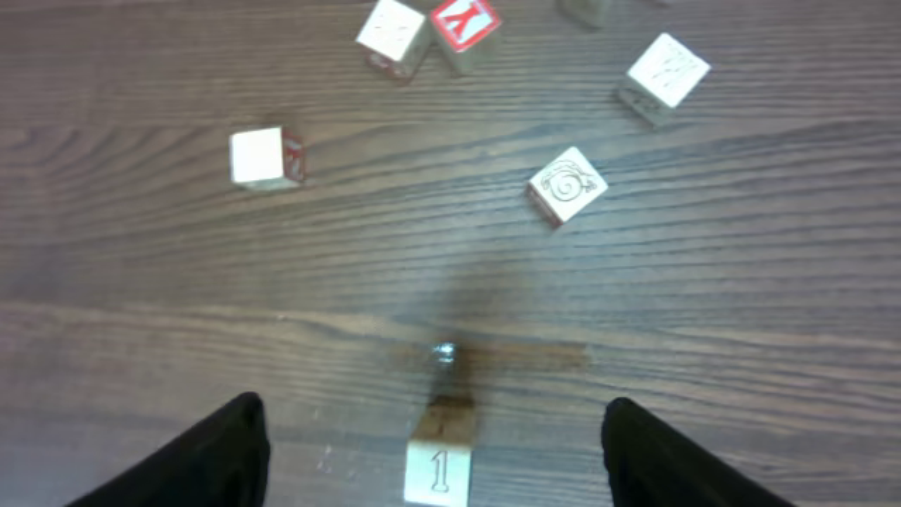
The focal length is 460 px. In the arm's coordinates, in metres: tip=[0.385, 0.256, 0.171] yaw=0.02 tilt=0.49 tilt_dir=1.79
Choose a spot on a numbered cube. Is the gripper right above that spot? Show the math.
Numbered cube: at (668, 71)
Where the gripper would land: (478, 325)
Error right in the image ~ 0.099 m
Error up in the image ~ 0.134 m
Image right, in the arm's axes = (cos(yaw), sin(yaw)) = (cos(0.02), sin(0.02)) = (1.000, 0.020)
Image up, in the arm's axes = (-sin(yaw), cos(yaw)) = (-0.020, 1.000)
Move = error right * image right + error up * image up = 0.099 * (1.000, 0.020) + 0.134 * (-0.020, 1.000) = (0.096, 0.136) m
New position = tip + move = (0.385, 0.256) + (0.096, 0.136) = (0.481, 0.392) m
Distance to move = sqrt(0.096**2 + 0.136**2) = 0.166 m
Lined up (within 0.02 m)? 0.166 >= 0.02, so no
